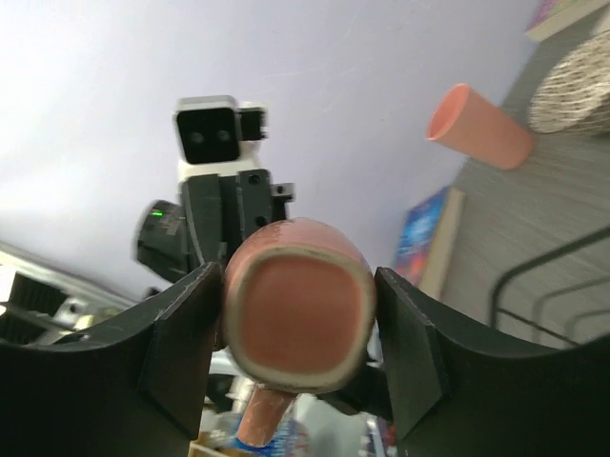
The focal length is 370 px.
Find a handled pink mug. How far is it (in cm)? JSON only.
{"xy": [299, 309], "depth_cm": 11.7}
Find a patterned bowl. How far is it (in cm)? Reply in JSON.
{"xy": [570, 102], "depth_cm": 43.8}
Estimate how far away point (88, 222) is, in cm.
76.1
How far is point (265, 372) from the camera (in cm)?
11.6
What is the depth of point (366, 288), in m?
0.12
